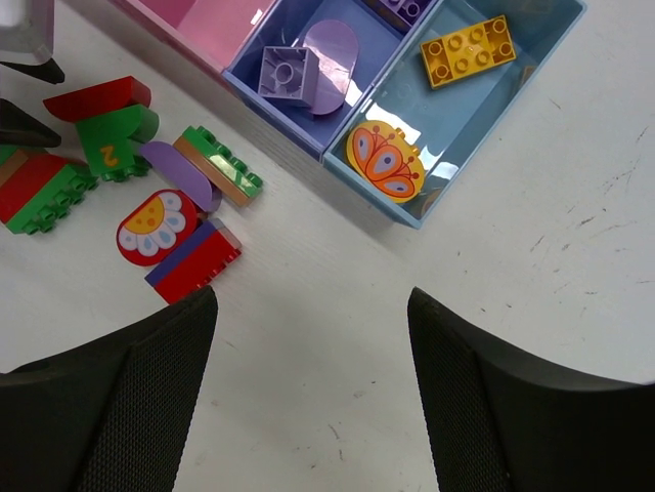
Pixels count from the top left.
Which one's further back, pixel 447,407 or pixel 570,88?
pixel 570,88

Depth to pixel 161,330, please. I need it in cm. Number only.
10.1

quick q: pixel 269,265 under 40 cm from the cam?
yep

